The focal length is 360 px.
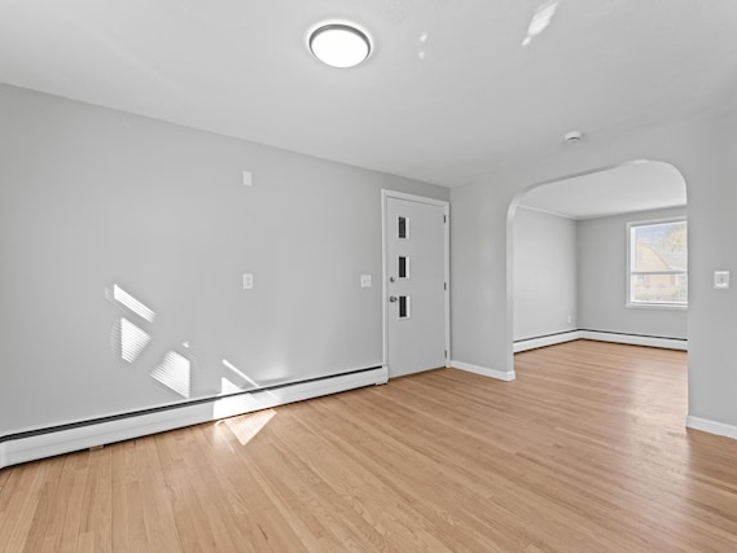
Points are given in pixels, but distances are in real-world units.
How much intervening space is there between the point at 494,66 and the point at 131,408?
11.1 feet

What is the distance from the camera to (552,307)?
21.2 ft

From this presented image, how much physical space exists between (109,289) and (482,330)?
12.3ft

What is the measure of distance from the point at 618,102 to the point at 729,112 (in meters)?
0.86

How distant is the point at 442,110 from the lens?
2628 mm

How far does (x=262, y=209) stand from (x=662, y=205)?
6.24 m

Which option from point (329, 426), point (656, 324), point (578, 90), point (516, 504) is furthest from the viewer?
point (656, 324)

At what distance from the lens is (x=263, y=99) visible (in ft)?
8.12

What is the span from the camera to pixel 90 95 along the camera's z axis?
246 centimetres

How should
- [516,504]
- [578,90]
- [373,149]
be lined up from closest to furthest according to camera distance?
[516,504] < [578,90] < [373,149]

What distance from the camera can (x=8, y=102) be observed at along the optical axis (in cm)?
235

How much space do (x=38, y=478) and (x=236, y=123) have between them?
267 cm

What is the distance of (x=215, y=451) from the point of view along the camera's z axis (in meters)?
2.47

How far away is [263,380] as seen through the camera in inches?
128

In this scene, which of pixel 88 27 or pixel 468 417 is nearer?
pixel 88 27

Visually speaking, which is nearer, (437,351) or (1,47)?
(1,47)

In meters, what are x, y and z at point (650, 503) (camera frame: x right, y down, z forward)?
(1.45, 1.16, 1.76)

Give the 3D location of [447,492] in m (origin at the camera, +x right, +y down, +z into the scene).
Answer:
(0.44, 1.18, 1.92)

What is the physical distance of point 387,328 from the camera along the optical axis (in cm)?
414

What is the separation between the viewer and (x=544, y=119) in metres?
2.74

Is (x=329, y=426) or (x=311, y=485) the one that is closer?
(x=311, y=485)

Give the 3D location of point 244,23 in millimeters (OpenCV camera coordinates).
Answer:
(-598, -1225, 1748)

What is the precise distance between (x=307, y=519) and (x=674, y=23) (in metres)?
3.01
